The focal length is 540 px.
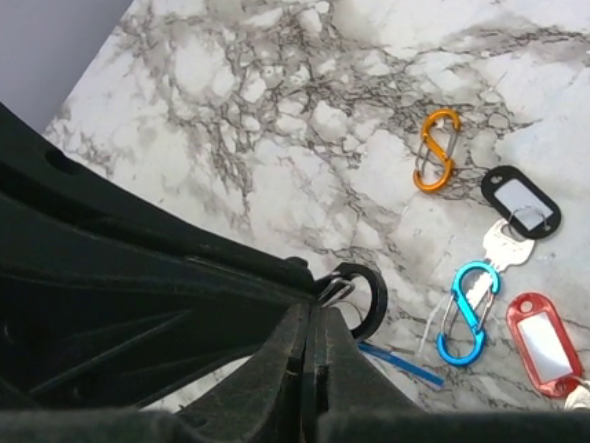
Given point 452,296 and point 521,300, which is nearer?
point 521,300

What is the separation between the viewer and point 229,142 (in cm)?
42.7

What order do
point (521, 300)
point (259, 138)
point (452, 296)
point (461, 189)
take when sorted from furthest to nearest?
1. point (259, 138)
2. point (461, 189)
3. point (452, 296)
4. point (521, 300)

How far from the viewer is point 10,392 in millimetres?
139

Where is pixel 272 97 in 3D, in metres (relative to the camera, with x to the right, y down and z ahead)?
(-0.016, -0.093, 0.417)

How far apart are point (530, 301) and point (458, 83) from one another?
14.0cm

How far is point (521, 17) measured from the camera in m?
0.306

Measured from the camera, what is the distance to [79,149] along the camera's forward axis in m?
0.578

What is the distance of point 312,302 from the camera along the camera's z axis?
15.7 cm

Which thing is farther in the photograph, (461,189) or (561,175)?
(461,189)

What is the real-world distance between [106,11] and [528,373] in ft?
2.053

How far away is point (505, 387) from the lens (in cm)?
23.5

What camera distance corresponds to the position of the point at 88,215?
0.140 meters

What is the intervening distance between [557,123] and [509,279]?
8.5cm

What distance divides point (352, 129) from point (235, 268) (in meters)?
0.220

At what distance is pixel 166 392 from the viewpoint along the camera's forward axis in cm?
16.1

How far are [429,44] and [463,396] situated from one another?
0.216 m

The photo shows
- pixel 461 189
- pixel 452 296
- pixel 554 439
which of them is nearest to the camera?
pixel 554 439

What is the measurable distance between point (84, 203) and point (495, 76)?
245 millimetres

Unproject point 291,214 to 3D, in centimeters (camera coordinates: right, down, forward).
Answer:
(-0.2, -0.4, 35.7)

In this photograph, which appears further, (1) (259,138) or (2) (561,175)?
(1) (259,138)

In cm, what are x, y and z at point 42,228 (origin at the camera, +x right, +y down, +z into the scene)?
(-5.8, 0.2, 12.9)

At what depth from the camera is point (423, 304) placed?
27.5 cm
